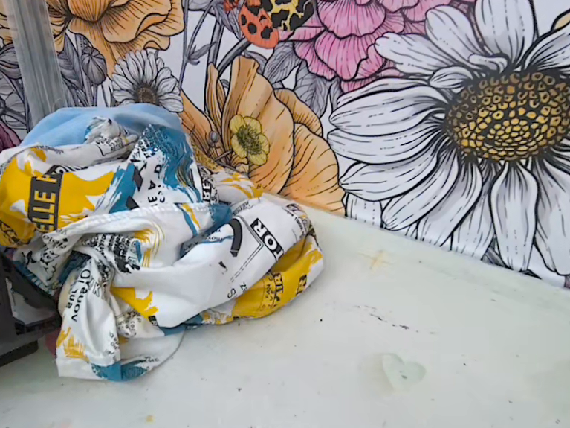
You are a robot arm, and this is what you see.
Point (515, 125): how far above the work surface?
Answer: Its height is 120 mm.
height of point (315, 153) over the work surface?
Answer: It's 45 mm up.
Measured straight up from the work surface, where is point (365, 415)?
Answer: It's 0 mm up.
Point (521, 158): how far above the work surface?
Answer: Its height is 92 mm.
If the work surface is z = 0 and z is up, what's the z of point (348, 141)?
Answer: Its height is 67 mm.
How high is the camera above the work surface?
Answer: It's 303 mm up.
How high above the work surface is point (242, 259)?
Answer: It's 64 mm up.
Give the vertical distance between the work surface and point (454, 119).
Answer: It's 114 mm up.
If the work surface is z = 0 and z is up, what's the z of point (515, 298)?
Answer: It's 0 mm up.
